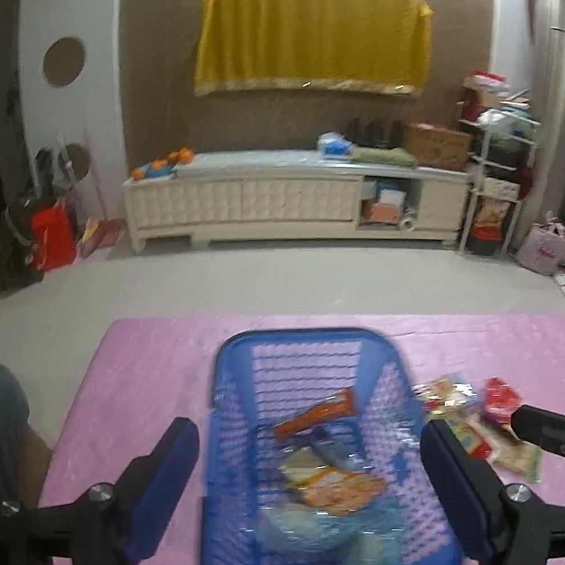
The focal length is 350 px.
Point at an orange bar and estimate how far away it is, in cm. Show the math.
Location: (315, 412)
Endpoints: (272, 430), (354, 400)
Size in the image = sqrt((354 - 272)^2 + (430 - 400)^2) = 87 px
True size: about 9.6 cm
Depth = focal length * true size / size in the image = 350 * 9.6 / 87 = 38.6 cm
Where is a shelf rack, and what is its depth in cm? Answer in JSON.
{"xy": [473, 208], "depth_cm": 156.0}
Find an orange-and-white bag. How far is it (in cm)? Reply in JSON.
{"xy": [341, 489], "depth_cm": 27.0}
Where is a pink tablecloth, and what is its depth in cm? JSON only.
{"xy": [142, 362], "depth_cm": 45.6}
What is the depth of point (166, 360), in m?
0.463
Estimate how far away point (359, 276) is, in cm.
145.6
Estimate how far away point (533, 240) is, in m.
1.542
